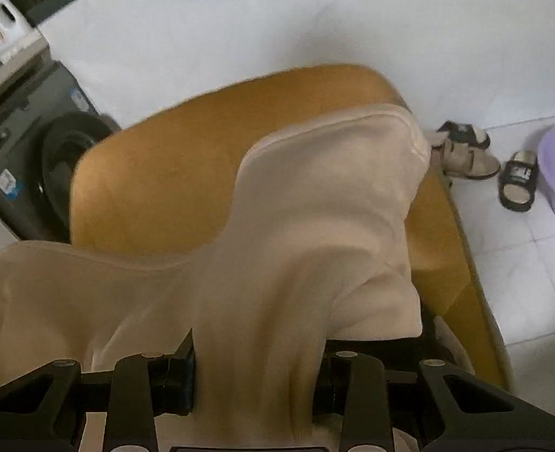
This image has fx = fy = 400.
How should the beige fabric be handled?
It should be gripped securely by a fold and moved smoothly so that it does not snag or slip.
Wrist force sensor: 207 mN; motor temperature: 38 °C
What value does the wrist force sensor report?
The wrist force sensor reports 207 mN.
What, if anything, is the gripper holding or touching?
The gripper appears to be holding a piece of beige fabric.
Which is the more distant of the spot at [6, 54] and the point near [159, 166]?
the spot at [6, 54]
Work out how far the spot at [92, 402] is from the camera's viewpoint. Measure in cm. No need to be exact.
approx. 7 centimetres
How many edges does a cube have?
Twelve edges.
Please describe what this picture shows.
A beige cloth is bunched up in front of a black gripper over a brownish-yellow surface with rounded corners, with a dark machine at the left and footwear on a pale tiled floor at the right.
